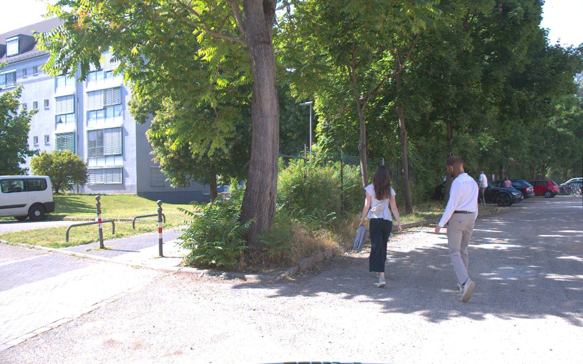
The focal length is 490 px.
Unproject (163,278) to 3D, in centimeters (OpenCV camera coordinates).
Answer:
(-203, 146, 749)

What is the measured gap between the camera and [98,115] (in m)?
40.7

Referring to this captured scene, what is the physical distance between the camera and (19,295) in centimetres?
653

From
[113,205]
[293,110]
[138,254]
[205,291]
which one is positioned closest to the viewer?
[205,291]

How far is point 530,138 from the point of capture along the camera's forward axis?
41.2 meters

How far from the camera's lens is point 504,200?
89.0 feet

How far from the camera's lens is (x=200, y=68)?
9.55 metres

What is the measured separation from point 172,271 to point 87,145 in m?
36.9

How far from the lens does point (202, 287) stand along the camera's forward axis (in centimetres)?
710

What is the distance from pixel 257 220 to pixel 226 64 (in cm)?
291

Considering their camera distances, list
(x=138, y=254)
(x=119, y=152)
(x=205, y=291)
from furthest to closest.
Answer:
(x=119, y=152) → (x=138, y=254) → (x=205, y=291)

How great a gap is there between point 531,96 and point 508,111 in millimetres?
4192

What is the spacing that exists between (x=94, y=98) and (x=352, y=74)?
107ft

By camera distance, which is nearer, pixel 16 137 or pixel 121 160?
pixel 16 137

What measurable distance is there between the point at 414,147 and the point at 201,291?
23140mm

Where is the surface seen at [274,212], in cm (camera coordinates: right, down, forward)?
(-38, 55, 840)

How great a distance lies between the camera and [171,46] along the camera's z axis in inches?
313

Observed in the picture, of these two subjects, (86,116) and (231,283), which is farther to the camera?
(86,116)

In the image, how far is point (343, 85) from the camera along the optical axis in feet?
45.9

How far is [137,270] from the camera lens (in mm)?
8281

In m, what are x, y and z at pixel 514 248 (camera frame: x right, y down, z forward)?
(4.53, 1.38, 10.19)

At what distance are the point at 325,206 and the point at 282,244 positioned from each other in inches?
184

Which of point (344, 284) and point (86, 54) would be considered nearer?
point (344, 284)
